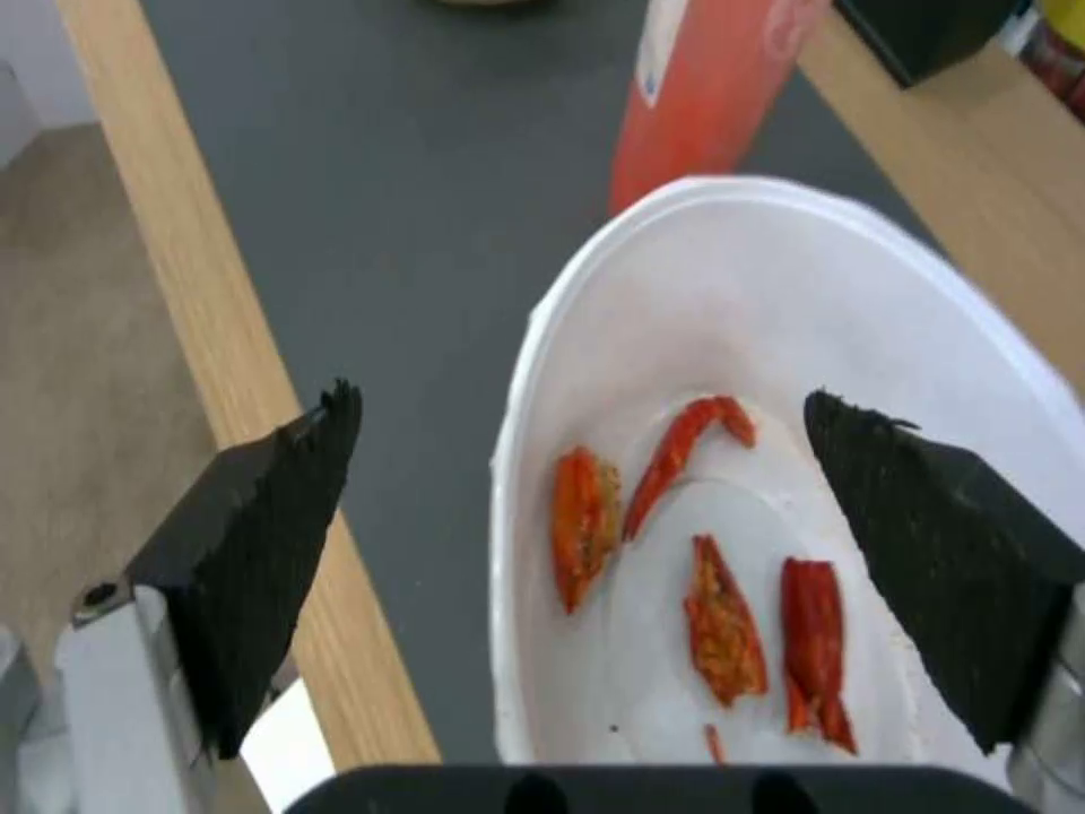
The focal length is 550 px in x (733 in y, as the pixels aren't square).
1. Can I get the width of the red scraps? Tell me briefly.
About 1 in across.
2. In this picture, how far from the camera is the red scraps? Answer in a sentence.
The camera is 10 in from the red scraps.
